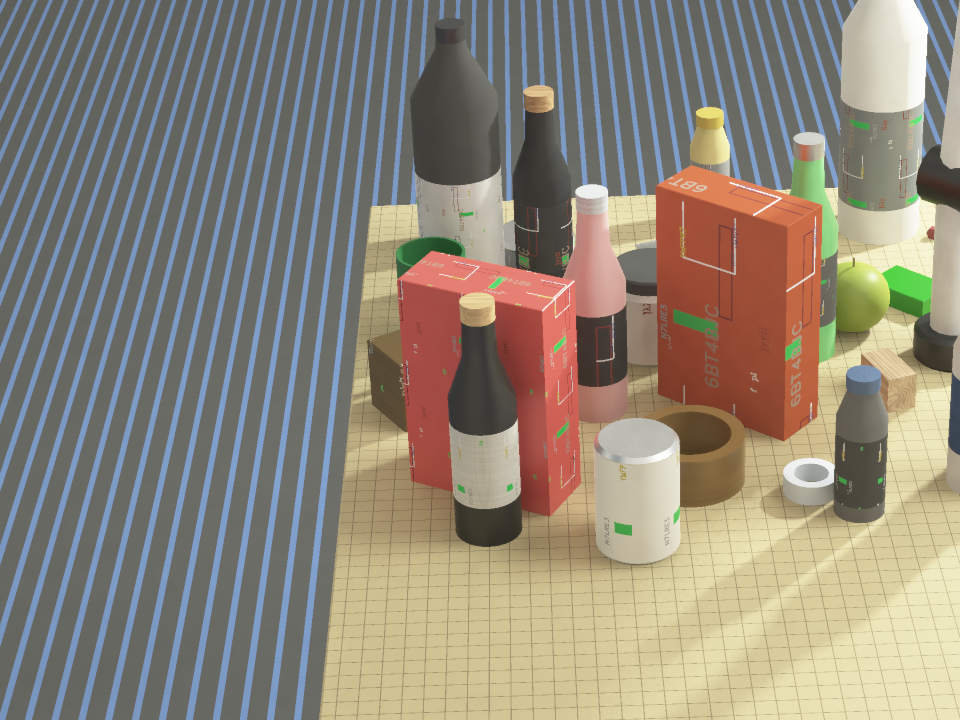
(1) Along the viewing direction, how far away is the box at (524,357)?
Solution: 7.0 feet.
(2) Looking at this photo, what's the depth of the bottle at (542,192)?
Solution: 8.1 feet.
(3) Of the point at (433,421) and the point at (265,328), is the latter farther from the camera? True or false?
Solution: True.
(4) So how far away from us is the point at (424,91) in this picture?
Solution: 8.0 feet.
